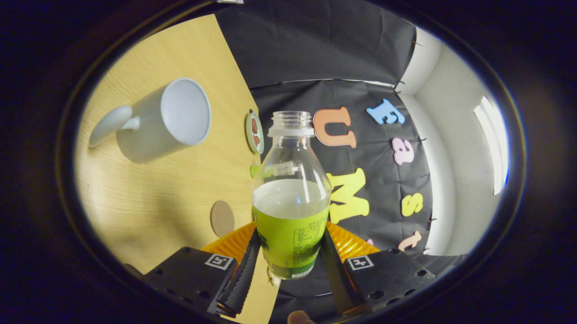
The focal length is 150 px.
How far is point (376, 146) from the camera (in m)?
0.83
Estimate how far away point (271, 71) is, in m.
0.75
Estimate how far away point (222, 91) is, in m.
0.35
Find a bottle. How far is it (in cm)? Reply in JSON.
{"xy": [291, 183], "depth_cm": 9.1}
